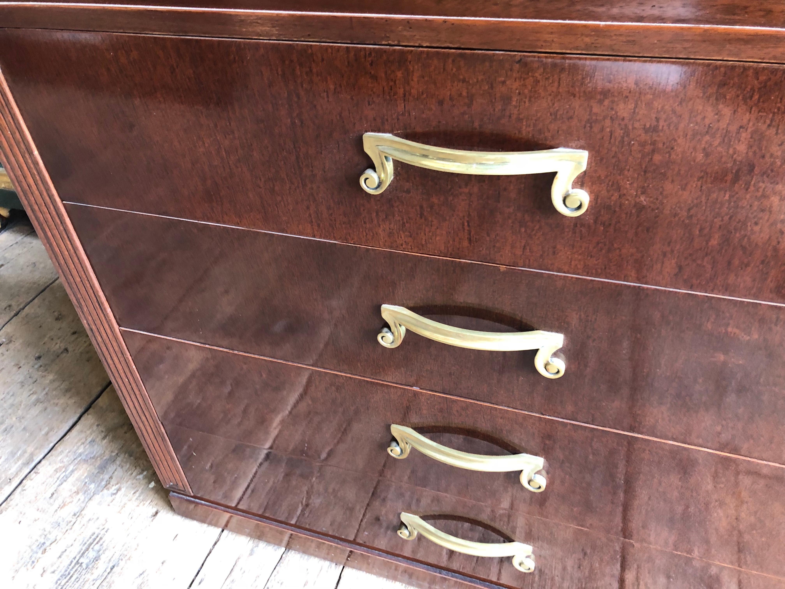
how long the polished brass hardware at 479,166 in real life
In centimetres, please.

About 16.0 centimetres.

